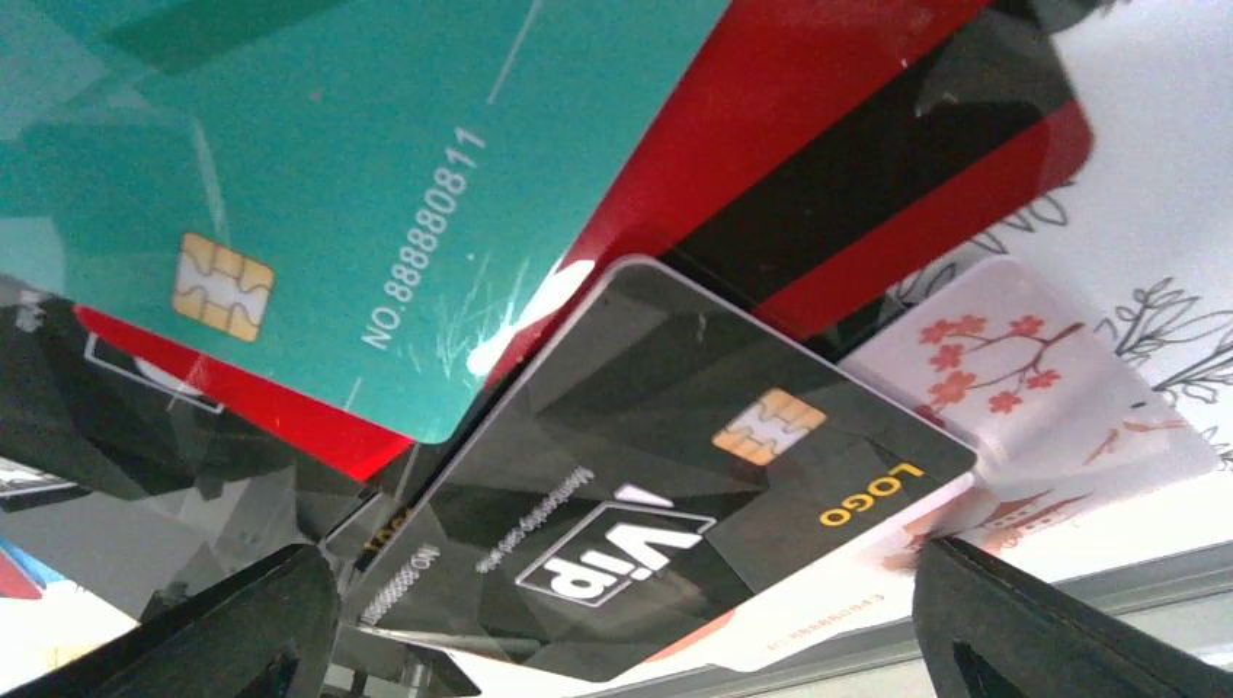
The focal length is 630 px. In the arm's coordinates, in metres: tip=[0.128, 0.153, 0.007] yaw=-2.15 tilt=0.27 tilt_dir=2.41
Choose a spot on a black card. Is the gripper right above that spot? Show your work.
Black card: pixel (682, 458)
Spot straight below the gripper: (631, 575)
Error right in the picture ≈ 0.007 m
Error up in the picture ≈ 0.028 m
Picture right, in the arm's axes = (cos(yaw), sin(yaw)) = (cos(-2.15), sin(-2.15)) = (-0.547, -0.837)
Picture up, in the arm's axes = (-sin(yaw), cos(yaw)) = (0.837, -0.547)
Move = error right × picture right + error up × picture up = 0.007 × (-0.547, -0.837) + 0.028 × (0.837, -0.547) = (0.020, -0.021) m
Goal = tip + move = (0.128, 0.153) + (0.020, -0.021) = (0.148, 0.132) m
Distance to move = √(0.020² + (-0.021)²) = 0.029 m
Lined up (within 0.02 m)? 0.029 ≥ 0.02, so no
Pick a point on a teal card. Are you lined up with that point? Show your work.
Teal card: pixel (310, 173)
Spot straight below the gripper: (631, 575)
Error right in the picture ≈ -0.027 m
Error up in the picture ≈ 0.066 m
Picture right, in the arm's axes = (cos(yaw), sin(yaw)) = (cos(-2.15), sin(-2.15)) = (-0.547, -0.837)
Picture up, in the arm's axes = (-sin(yaw), cos(yaw)) = (0.837, -0.547)
Move = error right × picture right + error up × picture up = -0.027 × (-0.547, -0.837) + 0.066 × (0.837, -0.547) = (0.070, -0.014) m
Goal = tip + move = (0.128, 0.153) + (0.070, -0.014) = (0.198, 0.139) m
Distance to move = √(0.070² + (-0.014)²) = 0.071 m
Lined up (within 0.02 m)? 0.071 ≥ 0.02, so no
